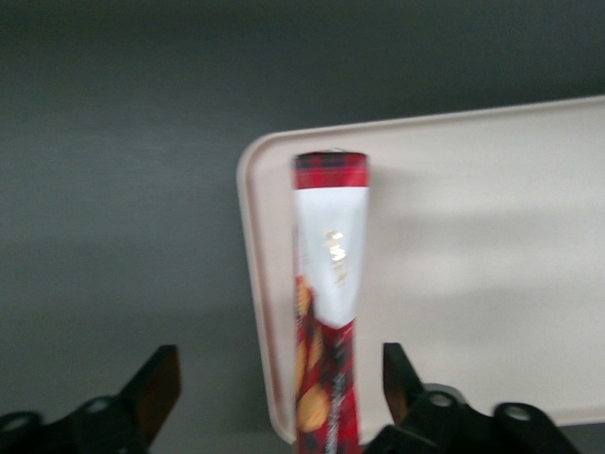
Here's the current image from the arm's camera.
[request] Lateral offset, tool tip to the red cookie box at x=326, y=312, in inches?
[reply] 0.9 right
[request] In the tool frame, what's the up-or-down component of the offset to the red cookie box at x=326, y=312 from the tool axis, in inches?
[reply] 0.2 up
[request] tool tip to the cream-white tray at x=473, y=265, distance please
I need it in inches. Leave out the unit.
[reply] 8.4
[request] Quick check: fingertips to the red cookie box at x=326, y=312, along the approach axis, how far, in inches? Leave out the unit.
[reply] 1.2
